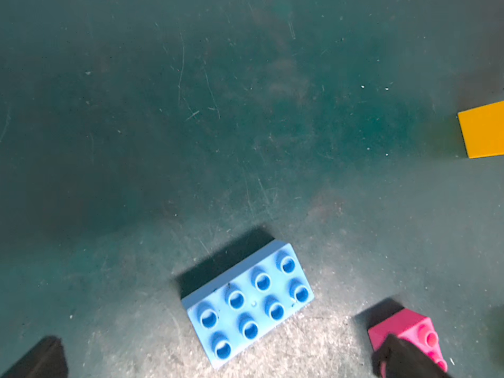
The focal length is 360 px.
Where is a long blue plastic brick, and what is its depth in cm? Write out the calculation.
Pixel: (251, 298)
Endpoints: (197, 335), (301, 268)
Span in pixels = sqrt((301 - 197)^2 + (335 - 268)^2) = 124 px
Physical span: about 6.1 cm
Distance = focal length * physical span / span in pixels = 360 * 6.1 / 124 = 17.7 cm
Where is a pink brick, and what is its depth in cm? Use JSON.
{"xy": [406, 324], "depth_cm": 20.6}
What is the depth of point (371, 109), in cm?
23.0
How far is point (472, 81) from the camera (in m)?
0.256
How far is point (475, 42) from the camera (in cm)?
26.0
